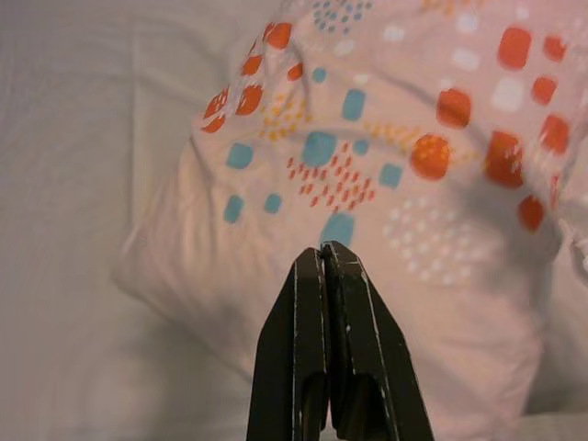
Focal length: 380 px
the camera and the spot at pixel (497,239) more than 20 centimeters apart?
yep
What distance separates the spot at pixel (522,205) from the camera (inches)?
It's about 10.5 inches away.
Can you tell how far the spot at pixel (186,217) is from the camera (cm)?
Somewhere near 32.2 centimeters.
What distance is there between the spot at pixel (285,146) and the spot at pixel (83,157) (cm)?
It comes to 37.8 centimeters.
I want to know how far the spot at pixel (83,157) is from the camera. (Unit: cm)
It's roughly 53.9 centimeters from the lens.
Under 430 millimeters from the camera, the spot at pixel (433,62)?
yep
